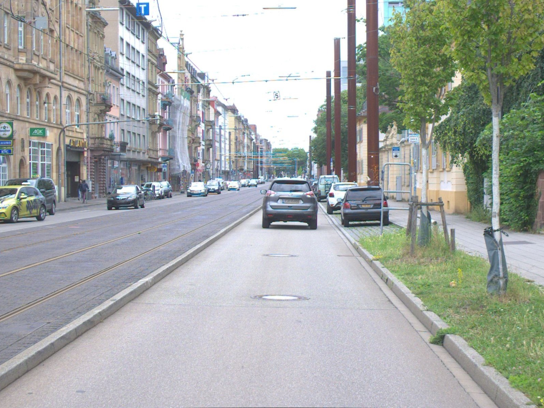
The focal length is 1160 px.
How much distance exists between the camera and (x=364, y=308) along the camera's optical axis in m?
14.8

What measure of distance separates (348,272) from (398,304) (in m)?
5.17

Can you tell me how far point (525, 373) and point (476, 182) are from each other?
3849 cm

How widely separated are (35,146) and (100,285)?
57882 mm

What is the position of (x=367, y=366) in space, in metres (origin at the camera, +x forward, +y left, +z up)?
(10.13, -0.83, -1.40)

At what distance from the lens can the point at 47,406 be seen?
7950 millimetres

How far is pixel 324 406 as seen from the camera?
8199mm

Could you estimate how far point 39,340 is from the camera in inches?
410

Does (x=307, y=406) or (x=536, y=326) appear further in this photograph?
(x=536, y=326)

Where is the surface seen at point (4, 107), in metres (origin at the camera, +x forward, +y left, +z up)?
(64.94, 14.94, 5.34)

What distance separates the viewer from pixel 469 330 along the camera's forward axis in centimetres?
1182

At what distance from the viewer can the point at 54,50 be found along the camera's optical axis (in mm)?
74962

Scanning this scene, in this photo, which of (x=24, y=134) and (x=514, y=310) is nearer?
(x=514, y=310)

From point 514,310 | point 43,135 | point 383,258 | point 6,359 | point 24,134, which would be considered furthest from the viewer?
point 43,135

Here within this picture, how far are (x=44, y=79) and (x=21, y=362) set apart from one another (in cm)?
6549

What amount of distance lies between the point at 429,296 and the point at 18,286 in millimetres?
5542

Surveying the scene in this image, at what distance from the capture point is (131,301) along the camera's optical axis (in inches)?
551

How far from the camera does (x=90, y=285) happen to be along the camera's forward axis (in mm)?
16173

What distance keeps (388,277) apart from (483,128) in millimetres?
17562

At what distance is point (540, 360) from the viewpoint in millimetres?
9466

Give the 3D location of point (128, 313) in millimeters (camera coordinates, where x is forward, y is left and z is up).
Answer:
(13579, 1670, -1267)

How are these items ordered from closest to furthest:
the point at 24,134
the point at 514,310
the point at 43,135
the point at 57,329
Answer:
the point at 57,329, the point at 514,310, the point at 24,134, the point at 43,135

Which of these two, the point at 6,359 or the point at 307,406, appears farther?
the point at 6,359
